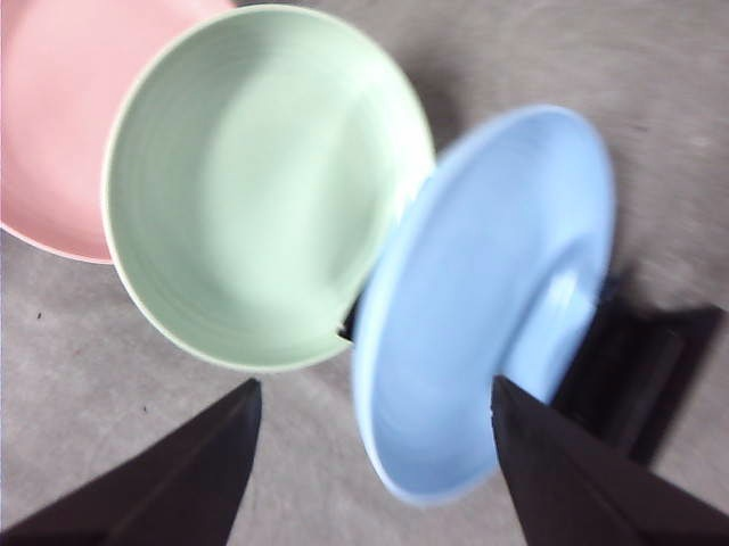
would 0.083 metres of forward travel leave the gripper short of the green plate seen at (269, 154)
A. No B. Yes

B

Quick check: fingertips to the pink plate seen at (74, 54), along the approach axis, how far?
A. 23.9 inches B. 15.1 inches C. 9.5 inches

C

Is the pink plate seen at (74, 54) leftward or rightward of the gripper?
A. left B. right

A

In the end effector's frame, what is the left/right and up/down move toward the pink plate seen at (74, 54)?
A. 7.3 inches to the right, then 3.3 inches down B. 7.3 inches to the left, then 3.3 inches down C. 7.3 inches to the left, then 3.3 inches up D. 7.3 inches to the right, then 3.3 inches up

C

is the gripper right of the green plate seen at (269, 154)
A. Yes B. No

A

